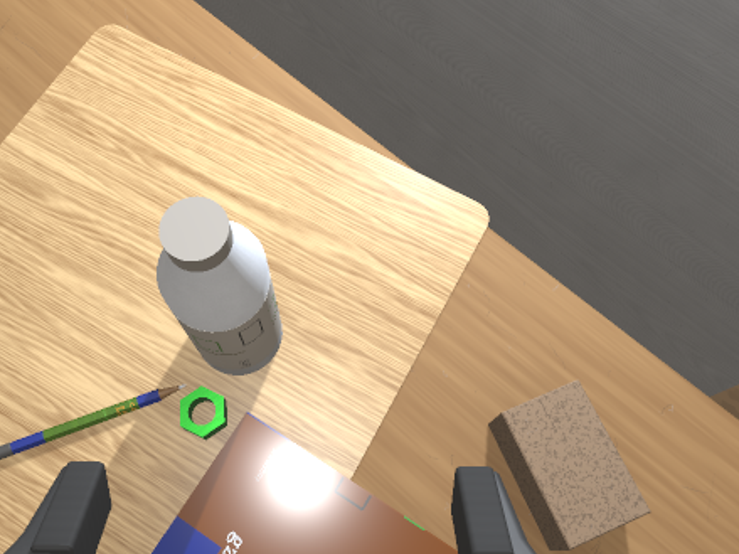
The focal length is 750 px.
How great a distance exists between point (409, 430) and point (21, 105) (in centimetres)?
35.1

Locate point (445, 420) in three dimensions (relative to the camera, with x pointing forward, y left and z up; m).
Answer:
(0.453, -0.045, -0.085)

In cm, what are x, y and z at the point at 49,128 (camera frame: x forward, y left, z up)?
(50.8, 22.4, 10.4)

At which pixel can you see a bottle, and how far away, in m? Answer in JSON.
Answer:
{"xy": [217, 287], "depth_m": 0.334}

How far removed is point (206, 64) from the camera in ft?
1.749

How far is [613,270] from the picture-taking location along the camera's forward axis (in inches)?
44.49

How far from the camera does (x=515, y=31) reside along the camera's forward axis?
88.1 centimetres

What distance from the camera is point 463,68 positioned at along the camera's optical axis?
3.300 ft

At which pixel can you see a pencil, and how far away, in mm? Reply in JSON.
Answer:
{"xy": [81, 423], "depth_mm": 434}

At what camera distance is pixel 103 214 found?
19.20 inches

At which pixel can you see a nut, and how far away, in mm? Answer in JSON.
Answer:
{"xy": [191, 404], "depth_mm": 436}

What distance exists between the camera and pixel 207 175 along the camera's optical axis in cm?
50.1

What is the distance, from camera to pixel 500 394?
1.509ft

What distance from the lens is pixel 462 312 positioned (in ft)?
1.564

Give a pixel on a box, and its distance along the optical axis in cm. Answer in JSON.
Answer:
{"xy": [568, 467], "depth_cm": 40.7}
